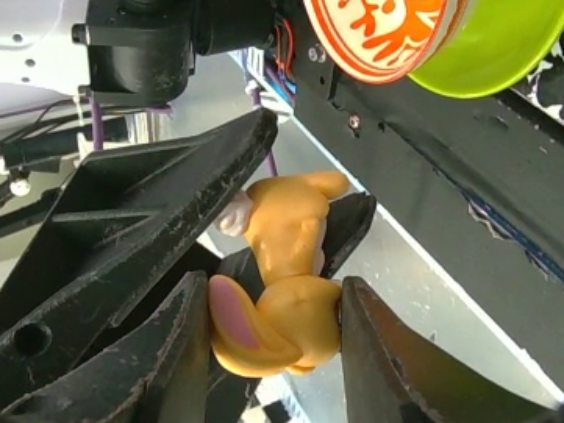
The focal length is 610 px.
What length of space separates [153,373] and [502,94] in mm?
267

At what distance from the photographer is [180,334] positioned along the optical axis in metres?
0.100

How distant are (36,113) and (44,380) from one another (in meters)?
0.676

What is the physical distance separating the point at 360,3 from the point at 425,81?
53mm

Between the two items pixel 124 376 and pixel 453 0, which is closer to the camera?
pixel 124 376

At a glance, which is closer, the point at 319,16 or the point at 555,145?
the point at 555,145

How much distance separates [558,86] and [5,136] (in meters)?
0.670

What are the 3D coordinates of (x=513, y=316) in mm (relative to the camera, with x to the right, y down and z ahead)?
(126, 57, 334)

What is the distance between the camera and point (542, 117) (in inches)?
11.23

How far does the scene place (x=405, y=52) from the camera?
0.292 metres

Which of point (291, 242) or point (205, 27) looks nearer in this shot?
point (291, 242)

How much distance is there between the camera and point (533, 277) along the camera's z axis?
1.027 ft

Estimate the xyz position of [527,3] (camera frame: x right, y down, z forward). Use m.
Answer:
(0.109, -0.092, 0.268)

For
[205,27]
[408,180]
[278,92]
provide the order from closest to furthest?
[408,180] → [205,27] → [278,92]

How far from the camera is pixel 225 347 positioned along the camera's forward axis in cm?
9.4

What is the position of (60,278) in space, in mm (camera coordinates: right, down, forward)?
(-65, 20, 179)

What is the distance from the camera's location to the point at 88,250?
18.3 centimetres

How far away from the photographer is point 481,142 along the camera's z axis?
1.055ft

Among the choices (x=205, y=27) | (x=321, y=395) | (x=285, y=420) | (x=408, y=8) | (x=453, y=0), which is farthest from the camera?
(x=285, y=420)

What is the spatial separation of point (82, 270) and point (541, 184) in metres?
0.219

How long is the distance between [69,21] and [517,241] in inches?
11.65

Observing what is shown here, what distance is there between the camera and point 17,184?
1308 millimetres

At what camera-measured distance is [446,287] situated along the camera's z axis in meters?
0.382
